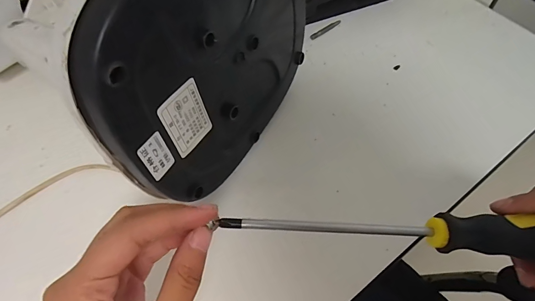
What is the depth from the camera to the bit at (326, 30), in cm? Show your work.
Opposite edges: (310, 38), (340, 20)
Physical span parallel to the image plane ~ 4.4 cm
Span in the image = sqrt((340 - 310)**2 + (38 - 20)**2) = 35 px
Focal length ~ 330 px
Depth = focal length * physical span / span in the image = 330 * 4.4 / 35 = 41.5 cm
